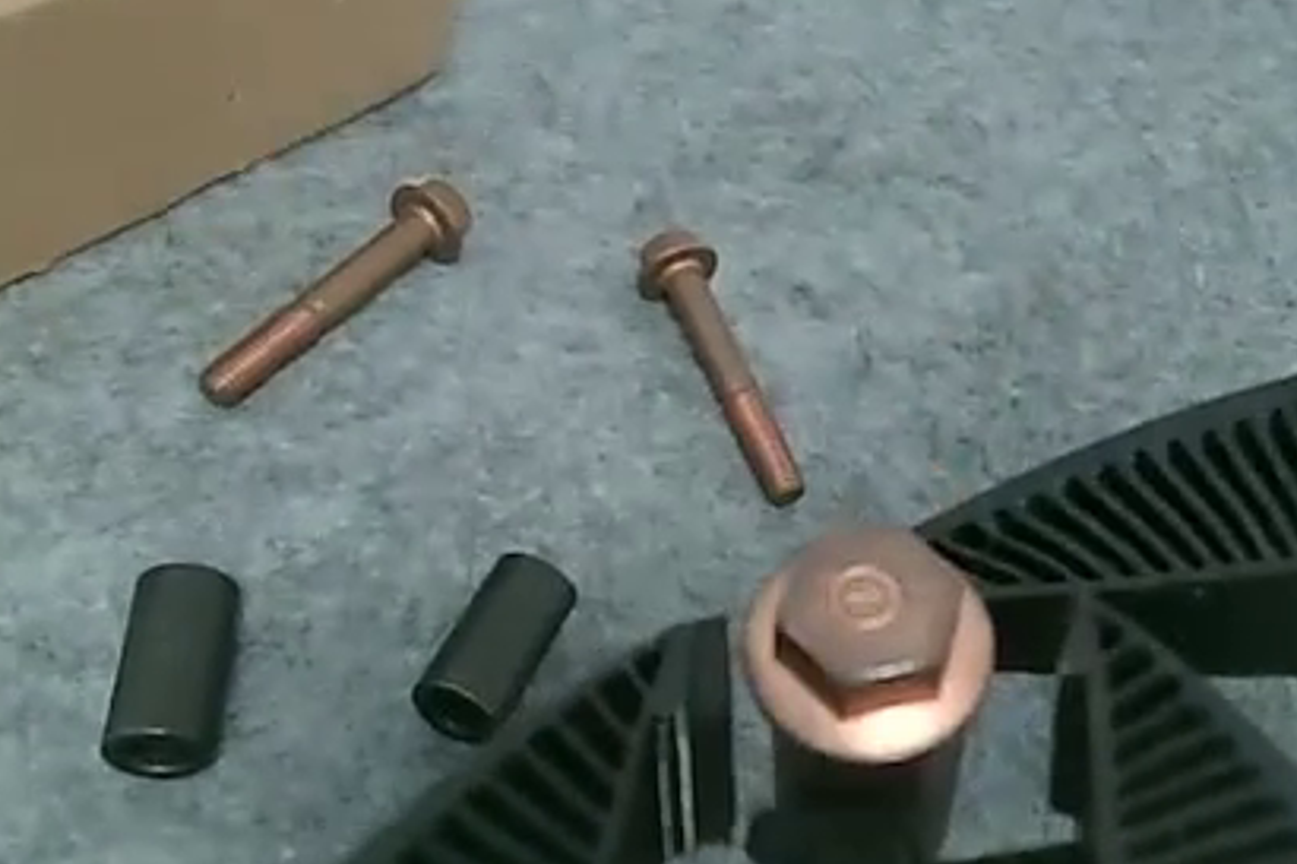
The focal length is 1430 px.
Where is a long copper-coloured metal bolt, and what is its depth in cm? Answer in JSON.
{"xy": [428, 213], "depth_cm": 27.2}
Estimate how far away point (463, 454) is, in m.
0.255
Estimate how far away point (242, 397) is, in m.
0.241
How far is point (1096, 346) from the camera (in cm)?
33.5
